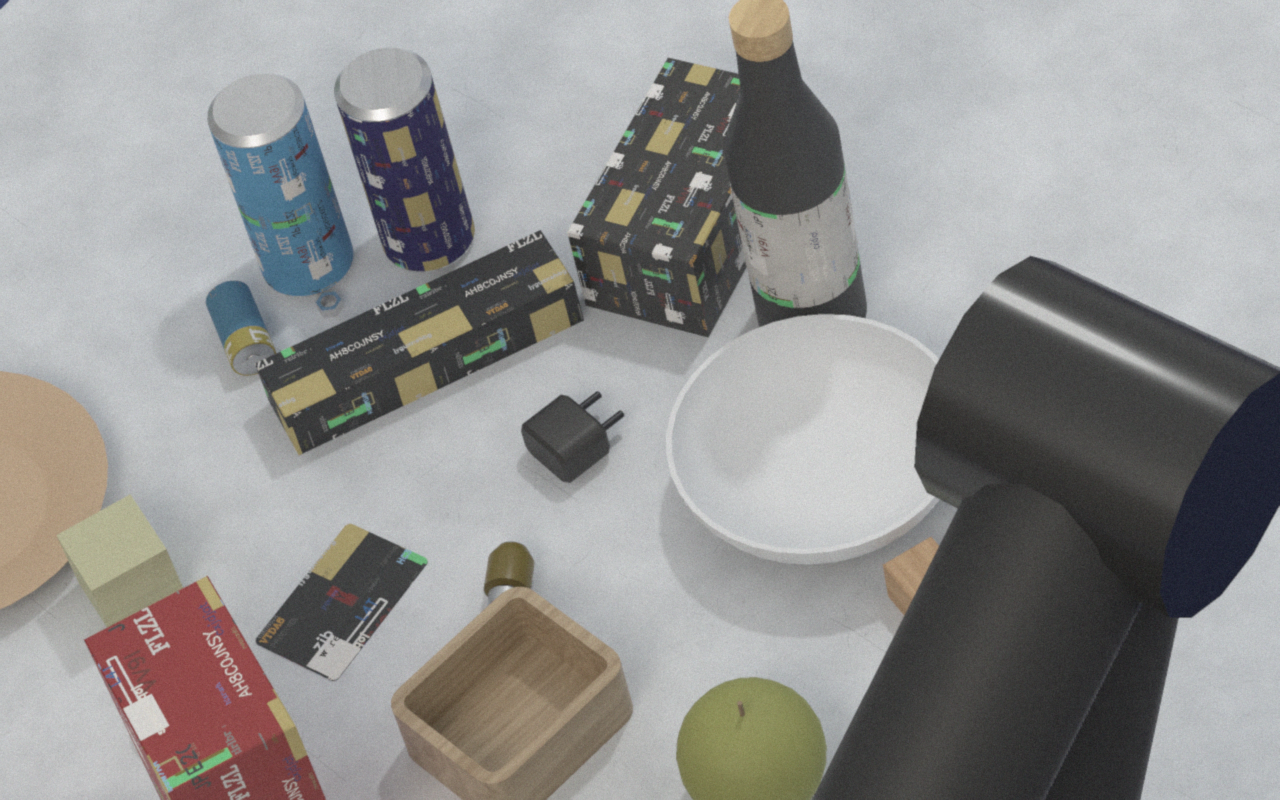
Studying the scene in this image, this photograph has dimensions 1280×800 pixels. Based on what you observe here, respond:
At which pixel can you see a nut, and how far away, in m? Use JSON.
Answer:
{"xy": [329, 299], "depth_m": 2.021}

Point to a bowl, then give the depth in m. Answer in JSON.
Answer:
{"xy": [804, 439], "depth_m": 1.909}

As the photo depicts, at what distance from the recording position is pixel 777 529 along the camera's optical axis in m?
1.88

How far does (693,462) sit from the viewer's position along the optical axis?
1.89 meters

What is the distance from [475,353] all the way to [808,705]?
321 millimetres

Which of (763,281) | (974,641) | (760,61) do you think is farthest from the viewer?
(763,281)

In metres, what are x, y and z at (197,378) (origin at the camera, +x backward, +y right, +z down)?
(-2.004, -0.244, -0.012)

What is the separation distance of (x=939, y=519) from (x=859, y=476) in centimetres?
5.0

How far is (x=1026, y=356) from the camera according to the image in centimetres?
133.2

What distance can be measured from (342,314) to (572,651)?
289mm

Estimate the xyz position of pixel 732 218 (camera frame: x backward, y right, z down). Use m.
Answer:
(-1.954, 0.050, -0.098)

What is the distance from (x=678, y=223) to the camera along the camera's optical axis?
193.5 centimetres

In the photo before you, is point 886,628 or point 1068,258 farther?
point 1068,258

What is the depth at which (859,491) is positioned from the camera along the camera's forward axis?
1.88 m

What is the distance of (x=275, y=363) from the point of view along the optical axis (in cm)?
195.5

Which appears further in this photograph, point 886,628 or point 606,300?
point 606,300

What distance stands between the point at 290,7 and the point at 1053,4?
0.46 m

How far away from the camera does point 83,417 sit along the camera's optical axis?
6.482ft

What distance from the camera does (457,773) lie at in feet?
5.85
